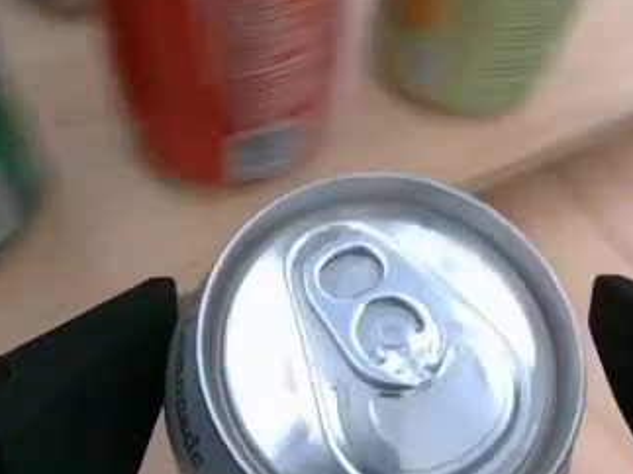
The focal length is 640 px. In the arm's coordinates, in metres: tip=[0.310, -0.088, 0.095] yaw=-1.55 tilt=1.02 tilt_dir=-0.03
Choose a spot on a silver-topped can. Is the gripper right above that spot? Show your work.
Silver-topped can: at (377, 353)
Going straight down, the gripper lands at: (393, 299)
Error right in the picture ≈ -0.004 m
Error up in the picture ≈ -0.015 m
Picture right, in the arm's axes = (cos(yaw), sin(yaw)) = (cos(-1.55), sin(-1.55)) = (0.021, -1.000)
Picture up, in the arm's axes = (-sin(yaw), cos(yaw)) = (1.000, 0.021)
Move = error right × picture right + error up × picture up = -0.004 × (0.021, -1.000) + (-0.015) × (1.000, 0.021) = (-0.015, 0.004) m
Target = tip + move = (0.310, -0.088) + (-0.015, 0.004) = (0.295, -0.084) m
Length of the move = √((-0.015)² + 0.004²) = 0.016 m
Lined up (within 0.02 m)? 0.016 < 0.02, so yes
